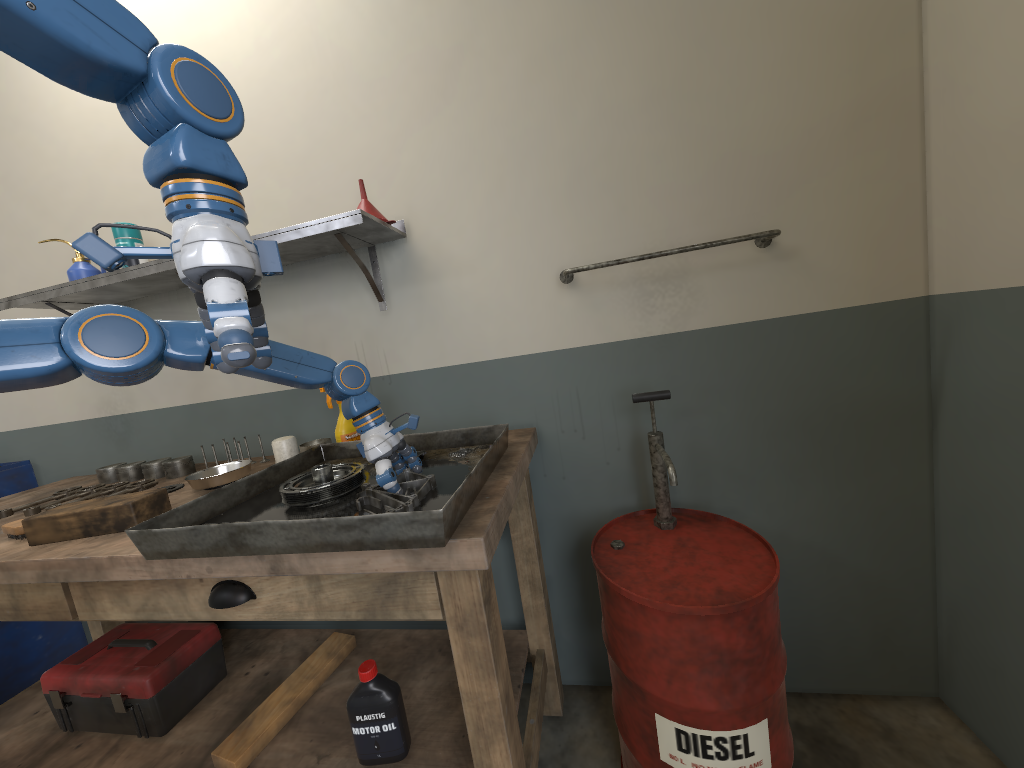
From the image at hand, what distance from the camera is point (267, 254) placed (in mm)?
365

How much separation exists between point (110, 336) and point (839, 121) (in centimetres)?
147.6

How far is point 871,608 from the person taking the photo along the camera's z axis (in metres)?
1.033

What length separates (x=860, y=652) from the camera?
1.055m

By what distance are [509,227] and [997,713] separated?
5.503 ft

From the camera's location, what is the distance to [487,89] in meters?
1.023

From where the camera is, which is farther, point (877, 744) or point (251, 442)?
point (251, 442)

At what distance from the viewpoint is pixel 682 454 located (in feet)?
3.499

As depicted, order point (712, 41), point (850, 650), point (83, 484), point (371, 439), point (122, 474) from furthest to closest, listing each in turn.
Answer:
point (83, 484) → point (122, 474) → point (850, 650) → point (712, 41) → point (371, 439)

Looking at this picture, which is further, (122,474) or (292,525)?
(122,474)

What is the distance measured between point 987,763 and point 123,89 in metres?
1.910

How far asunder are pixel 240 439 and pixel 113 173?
0.999 metres

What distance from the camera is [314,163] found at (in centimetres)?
114.3

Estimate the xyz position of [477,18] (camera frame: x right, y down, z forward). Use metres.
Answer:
(-0.092, -0.978, 1.002)

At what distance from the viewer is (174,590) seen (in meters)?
0.729

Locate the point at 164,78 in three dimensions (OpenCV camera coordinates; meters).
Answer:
(-0.274, -0.241, 0.295)

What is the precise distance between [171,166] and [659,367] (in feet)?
3.342

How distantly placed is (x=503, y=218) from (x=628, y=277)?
38.9cm

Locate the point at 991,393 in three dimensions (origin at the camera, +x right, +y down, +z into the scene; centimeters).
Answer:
(101.8, 2.0, 79.5)

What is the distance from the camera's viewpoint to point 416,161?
3.562ft

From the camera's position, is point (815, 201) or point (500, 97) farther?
point (500, 97)

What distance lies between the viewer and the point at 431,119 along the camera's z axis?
1.061 m

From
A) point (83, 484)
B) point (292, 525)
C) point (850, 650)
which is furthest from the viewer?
point (83, 484)
